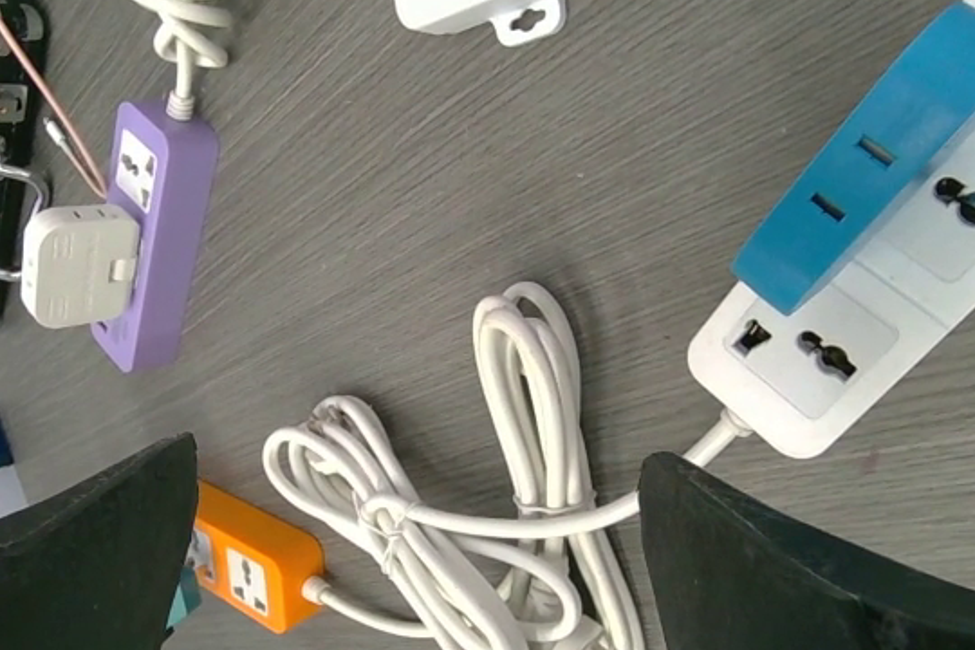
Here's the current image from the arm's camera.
**Question:** Counting pixel rows from the top of the image, which of the white power strip at [800, 367] or the orange power strip at [253, 553] has the lower row index? Return JSON.
**Answer:** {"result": "the white power strip"}

**Question:** To get the orange power strip at [253, 553] sharp after focusing on the white power strip at [800, 367], would the focus have to move farther out? Return JSON.
**Answer:** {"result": "yes"}

**Question:** Which side edge of the image, right or left, would the white power strip at [800, 367] reach if pushed sideways along the longest route out? Return JSON.
**Answer:** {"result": "left"}

**Question:** Towing the white power strip at [800, 367] and the orange power strip at [253, 553] away from the lens together, is the white power strip at [800, 367] the trailing one? Return JSON.
**Answer:** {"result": "yes"}

**Question:** Nudging the purple power strip at [157, 186] sideways with fingers on its right side in the camera's view: toward the gripper or away from the gripper? Return JSON.
**Answer:** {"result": "away from the gripper"}

**Question:** Suppose a light puff of air blows the orange power strip at [253, 553] slightly toward the camera's right. Do the orange power strip at [253, 553] and the white power strip at [800, 367] end up further apart or closer together? Return JSON.
**Answer:** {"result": "closer together"}

